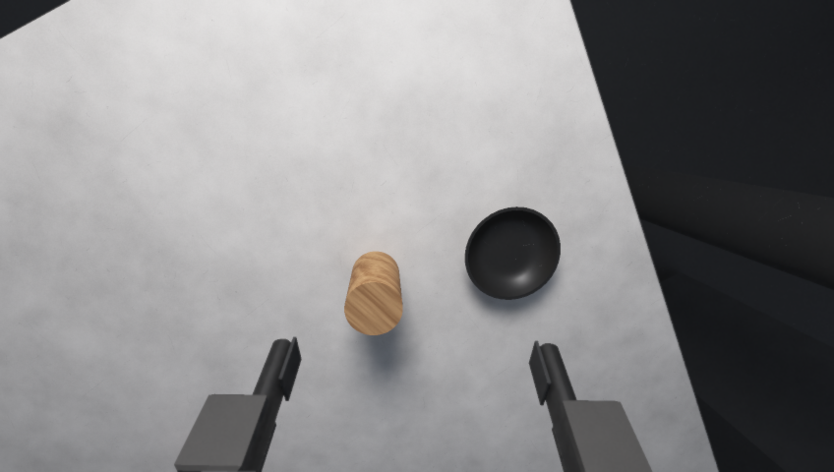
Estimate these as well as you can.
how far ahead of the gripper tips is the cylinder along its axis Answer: 11.1 centimetres
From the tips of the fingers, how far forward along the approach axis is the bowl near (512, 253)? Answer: 18.7 centimetres
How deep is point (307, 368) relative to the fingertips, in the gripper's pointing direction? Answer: 13.8 centimetres
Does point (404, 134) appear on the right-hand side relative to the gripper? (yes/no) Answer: No
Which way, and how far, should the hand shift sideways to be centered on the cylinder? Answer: Left 3.1 centimetres
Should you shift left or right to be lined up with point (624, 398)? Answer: Right
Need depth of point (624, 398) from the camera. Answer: 41.2 centimetres
